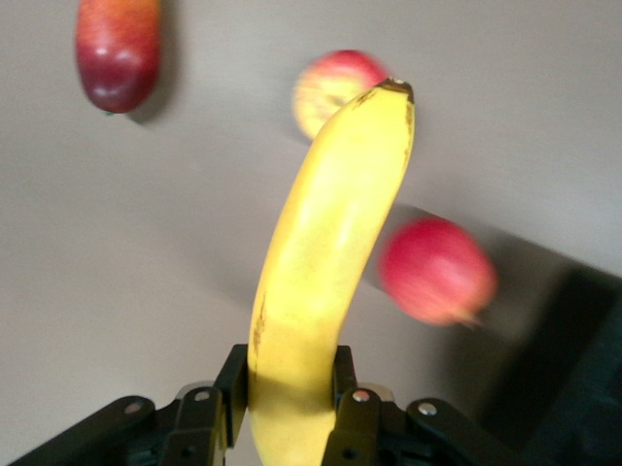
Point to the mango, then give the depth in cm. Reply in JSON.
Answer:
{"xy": [120, 49], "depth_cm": 29.6}

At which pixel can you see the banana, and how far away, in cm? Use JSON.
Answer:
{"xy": [330, 252], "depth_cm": 12.9}

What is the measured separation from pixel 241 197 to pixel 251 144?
4.9 cm

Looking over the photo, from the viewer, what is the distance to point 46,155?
387mm

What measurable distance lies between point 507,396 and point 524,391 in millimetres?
24

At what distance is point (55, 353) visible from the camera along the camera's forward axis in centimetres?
43.2

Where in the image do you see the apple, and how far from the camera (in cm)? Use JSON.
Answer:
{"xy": [326, 82], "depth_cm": 25.6}

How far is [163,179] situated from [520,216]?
322 millimetres

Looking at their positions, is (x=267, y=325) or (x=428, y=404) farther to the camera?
(x=267, y=325)

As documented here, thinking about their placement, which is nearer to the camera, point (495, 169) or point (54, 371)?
point (495, 169)

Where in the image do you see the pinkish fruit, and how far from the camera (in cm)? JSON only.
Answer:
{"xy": [436, 271], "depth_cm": 25.6}

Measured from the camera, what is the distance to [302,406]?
0.455ft

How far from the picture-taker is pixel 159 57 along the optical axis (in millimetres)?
324

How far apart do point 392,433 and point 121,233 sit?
0.359m

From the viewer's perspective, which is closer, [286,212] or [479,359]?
[286,212]

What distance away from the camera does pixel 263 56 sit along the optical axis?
1.063 ft

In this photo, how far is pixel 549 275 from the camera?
0.309 m

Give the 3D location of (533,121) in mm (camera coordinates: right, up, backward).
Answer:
(171, 90, -291)

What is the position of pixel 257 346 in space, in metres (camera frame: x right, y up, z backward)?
(-0.021, -0.040, -0.138)

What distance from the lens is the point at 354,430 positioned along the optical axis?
0.094 metres

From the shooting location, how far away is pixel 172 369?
1.320 feet
